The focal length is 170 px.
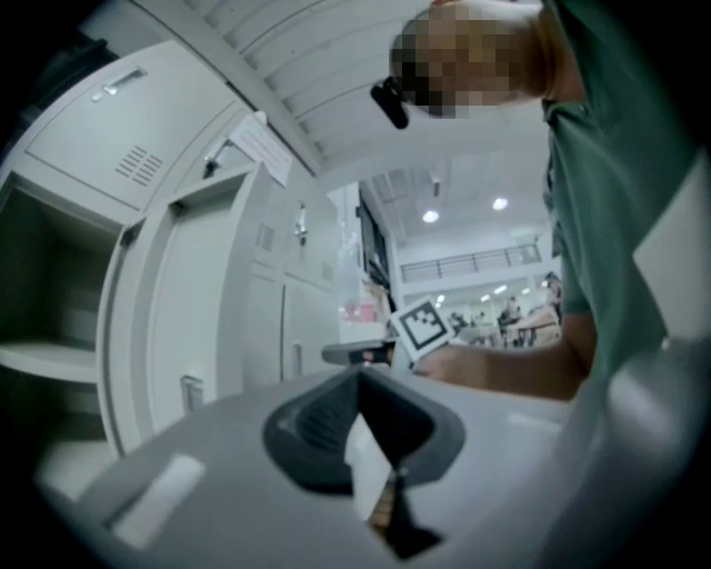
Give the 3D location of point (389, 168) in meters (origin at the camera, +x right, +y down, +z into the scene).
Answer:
(0.304, -1.065, 1.319)

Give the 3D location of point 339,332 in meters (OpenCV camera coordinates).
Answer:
(-0.063, 0.182, 0.616)

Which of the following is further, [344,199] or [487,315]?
[487,315]

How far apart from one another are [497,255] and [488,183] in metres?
2.813

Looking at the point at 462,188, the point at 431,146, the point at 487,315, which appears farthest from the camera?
the point at 487,315

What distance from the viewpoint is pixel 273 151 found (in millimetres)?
400

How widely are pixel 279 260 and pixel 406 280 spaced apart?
6.618 metres

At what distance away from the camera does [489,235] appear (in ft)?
18.715

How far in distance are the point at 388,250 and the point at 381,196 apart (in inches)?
81.19

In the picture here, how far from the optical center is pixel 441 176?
4.216 meters

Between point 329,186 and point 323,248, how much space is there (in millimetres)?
1244

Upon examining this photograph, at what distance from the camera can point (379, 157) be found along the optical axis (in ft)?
3.986

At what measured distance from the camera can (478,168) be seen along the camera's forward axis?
376.4 cm

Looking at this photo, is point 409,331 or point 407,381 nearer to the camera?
point 407,381

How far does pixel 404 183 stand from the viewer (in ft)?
14.458

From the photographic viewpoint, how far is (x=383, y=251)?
19.287 feet

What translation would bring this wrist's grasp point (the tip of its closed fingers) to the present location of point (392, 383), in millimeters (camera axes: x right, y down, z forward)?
(11, -1, -31)

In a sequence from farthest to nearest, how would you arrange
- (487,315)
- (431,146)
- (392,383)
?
1. (487,315)
2. (431,146)
3. (392,383)

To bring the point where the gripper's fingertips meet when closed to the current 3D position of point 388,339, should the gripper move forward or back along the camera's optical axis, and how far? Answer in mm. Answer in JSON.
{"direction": "forward", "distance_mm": 101}

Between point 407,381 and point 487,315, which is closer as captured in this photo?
point 407,381

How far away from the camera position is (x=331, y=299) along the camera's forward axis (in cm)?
61.3

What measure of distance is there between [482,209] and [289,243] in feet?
25.363

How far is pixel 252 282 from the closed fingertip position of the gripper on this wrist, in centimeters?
31.7

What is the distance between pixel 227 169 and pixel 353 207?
7.687ft

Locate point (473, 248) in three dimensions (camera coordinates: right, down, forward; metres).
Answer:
(4.786, -1.495, 5.860)

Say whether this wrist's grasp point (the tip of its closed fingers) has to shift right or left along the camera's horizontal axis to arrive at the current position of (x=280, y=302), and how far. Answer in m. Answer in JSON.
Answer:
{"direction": "left", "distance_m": 0.193}

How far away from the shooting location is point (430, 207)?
17.868ft
